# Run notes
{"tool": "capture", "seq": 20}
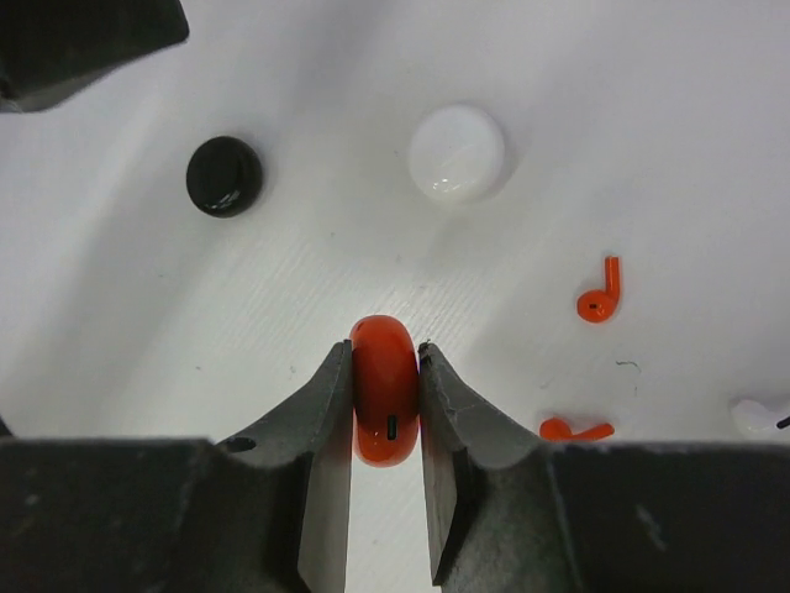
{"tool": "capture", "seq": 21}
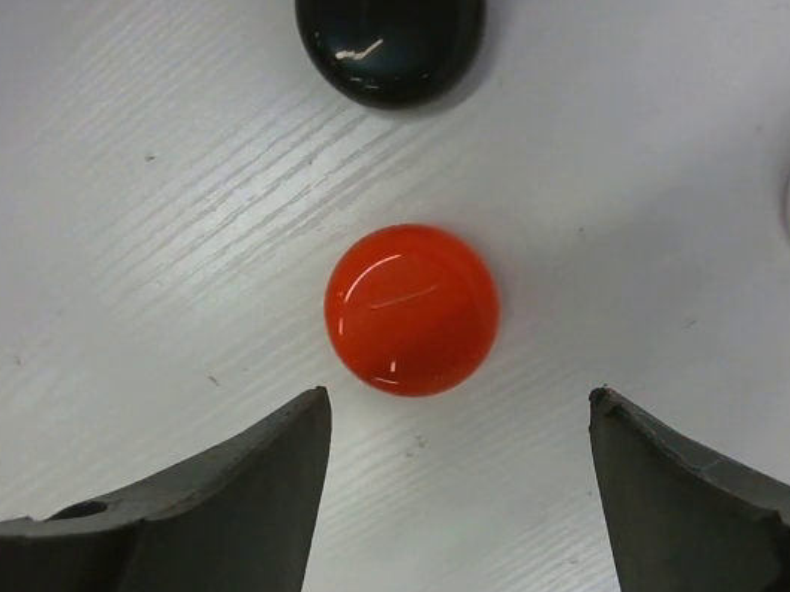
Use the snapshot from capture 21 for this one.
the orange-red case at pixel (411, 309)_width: 48 millimetres
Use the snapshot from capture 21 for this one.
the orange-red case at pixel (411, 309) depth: 160 millimetres
